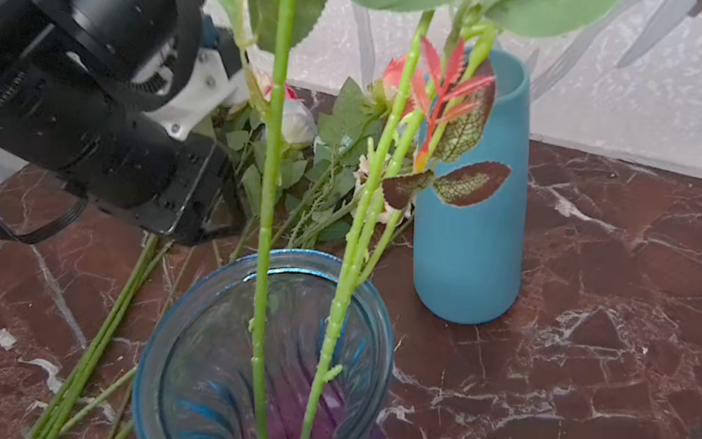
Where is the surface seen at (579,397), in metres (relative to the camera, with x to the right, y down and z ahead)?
(0.184, 0.132, 0.401)

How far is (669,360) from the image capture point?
0.41 meters

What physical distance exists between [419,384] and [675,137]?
42.2 centimetres

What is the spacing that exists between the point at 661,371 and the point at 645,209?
183 millimetres

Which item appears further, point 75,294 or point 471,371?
point 75,294

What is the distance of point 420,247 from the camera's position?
0.43 metres

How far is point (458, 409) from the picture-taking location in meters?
0.41

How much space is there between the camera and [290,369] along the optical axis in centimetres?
25.0

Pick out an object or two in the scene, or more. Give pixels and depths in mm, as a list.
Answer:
- teal cylinder vase (470,261): 400 mm

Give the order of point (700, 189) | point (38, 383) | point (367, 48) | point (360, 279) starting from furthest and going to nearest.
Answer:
point (367, 48) → point (700, 189) → point (38, 383) → point (360, 279)

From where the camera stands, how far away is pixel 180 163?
0.34 meters

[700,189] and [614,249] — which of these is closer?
[614,249]

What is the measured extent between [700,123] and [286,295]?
549 millimetres

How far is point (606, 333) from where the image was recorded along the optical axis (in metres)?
0.43

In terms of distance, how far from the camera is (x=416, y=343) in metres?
0.45

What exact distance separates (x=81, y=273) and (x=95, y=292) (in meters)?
0.04

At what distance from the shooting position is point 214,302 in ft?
0.76

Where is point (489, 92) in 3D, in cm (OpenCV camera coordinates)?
(4.8, -4.1, 16.9)
